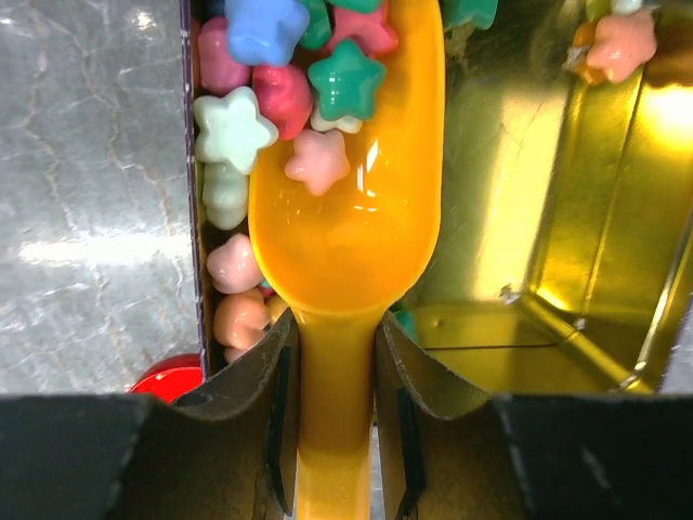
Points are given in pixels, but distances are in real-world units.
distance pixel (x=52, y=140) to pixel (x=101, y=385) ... 105 mm
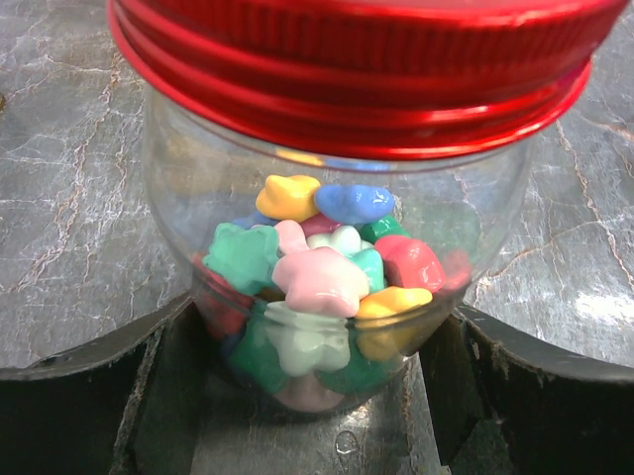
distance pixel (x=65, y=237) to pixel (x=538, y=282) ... 205 mm
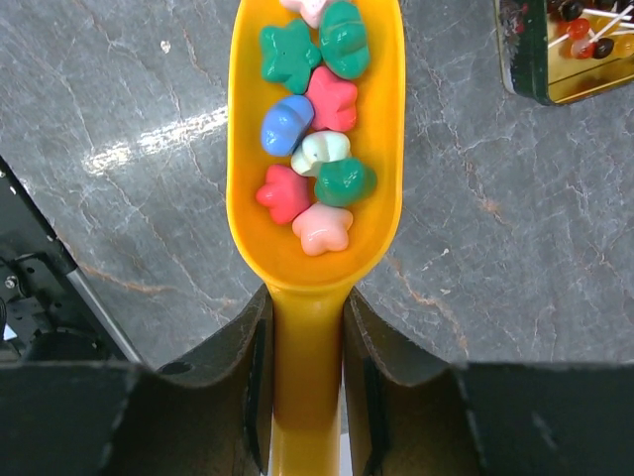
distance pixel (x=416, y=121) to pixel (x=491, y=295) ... 204 mm
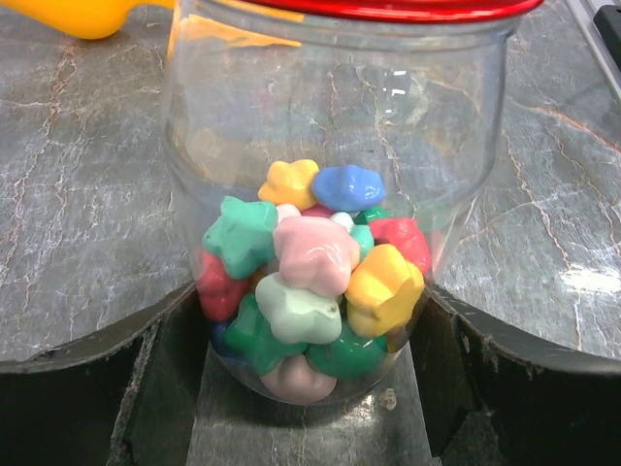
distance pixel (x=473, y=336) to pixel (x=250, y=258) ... 58 mm
